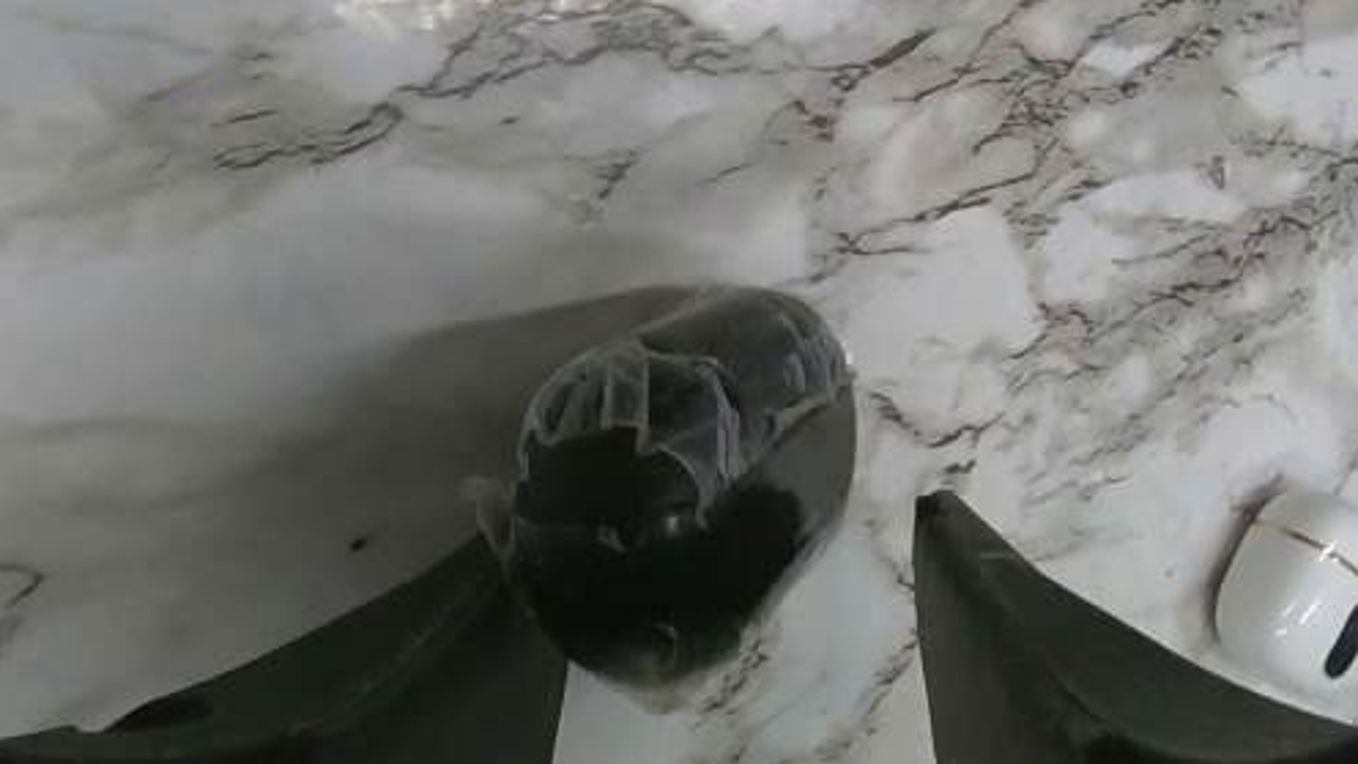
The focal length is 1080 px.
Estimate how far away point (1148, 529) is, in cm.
23.0
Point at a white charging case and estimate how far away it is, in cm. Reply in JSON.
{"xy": [1310, 603], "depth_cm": 23.3}
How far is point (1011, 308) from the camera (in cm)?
19.4
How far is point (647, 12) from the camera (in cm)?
14.5
